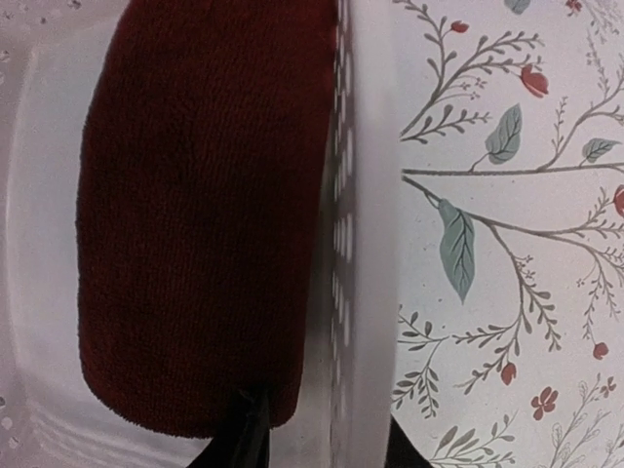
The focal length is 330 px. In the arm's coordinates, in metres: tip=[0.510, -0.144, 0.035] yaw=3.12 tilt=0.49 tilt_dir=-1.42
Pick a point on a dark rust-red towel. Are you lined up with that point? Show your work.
Dark rust-red towel: at (202, 156)
Spot straight below the gripper: (317, 361)
Error right in the picture ≈ -0.029 m
Error up in the picture ≈ 0.071 m
Picture right, in the arm's axes = (cos(yaw), sin(yaw)) = (cos(3.12), sin(3.12)) = (-1.000, 0.022)
Picture up, in the arm's axes = (-sin(yaw), cos(yaw)) = (-0.022, -1.000)
Move = error right × picture right + error up × picture up = -0.029 × (-1.000, 0.022) + 0.071 × (-0.022, -1.000) = (0.027, -0.072) m
Target = tip + move = (0.510, -0.144) + (0.027, -0.072) = (0.537, -0.216) m
Distance to move = √(0.027² + (-0.072)²) = 0.077 m
Lined up (within 0.02 m)? 0.077 ≥ 0.02, so no
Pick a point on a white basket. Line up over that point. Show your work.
White basket: at (55, 426)
Spot straight below the gripper: (317, 361)
Error right in the picture ≈ -0.164 m
Error up in the picture ≈ -0.070 m
Picture right, in the arm's axes = (cos(yaw), sin(yaw)) = (cos(3.12), sin(3.12)) = (-1.000, 0.022)
Picture up, in the arm's axes = (-sin(yaw), cos(yaw)) = (-0.022, -1.000)
Move = error right × picture right + error up × picture up = -0.164 × (-1.000, 0.022) + (-0.070) × (-0.022, -1.000) = (0.166, 0.066) m
Target = tip + move = (0.510, -0.144) + (0.166, 0.066) = (0.676, -0.078) m
Distance to move = √(0.166² + 0.066²) = 0.179 m
Lined up already (within 0.02 m)? 0.179 ≥ 0.02, so no
